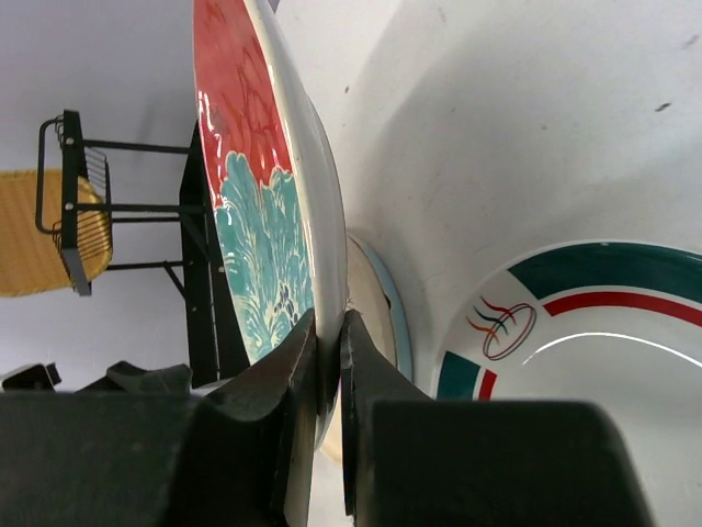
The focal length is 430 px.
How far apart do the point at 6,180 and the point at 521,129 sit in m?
0.789

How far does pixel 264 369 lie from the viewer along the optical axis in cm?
9.0

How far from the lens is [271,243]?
0.753 feet

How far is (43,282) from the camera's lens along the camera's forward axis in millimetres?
674

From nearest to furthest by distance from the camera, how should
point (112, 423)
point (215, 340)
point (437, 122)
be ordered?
point (112, 423) → point (437, 122) → point (215, 340)

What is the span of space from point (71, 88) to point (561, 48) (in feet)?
2.274

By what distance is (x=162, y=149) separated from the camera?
0.698 m

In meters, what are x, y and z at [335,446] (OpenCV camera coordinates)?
(-0.014, 0.154, 0.373)

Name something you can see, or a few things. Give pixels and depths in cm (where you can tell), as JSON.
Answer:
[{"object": "teal flower", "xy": [258, 209], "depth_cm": 23.7}, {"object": "black wire dish rack", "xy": [210, 275]}]

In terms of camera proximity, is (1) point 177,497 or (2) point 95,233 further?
(2) point 95,233

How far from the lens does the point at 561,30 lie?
7.53 inches

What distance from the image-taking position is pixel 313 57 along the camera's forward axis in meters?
0.441

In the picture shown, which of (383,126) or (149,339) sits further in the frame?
(149,339)

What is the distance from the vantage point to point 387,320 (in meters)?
0.296

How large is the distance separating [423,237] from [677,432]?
17.1cm

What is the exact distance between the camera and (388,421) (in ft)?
0.122

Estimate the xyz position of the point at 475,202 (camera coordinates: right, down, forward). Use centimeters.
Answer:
(7.0, -3.8, 24.3)

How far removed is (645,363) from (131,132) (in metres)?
0.808
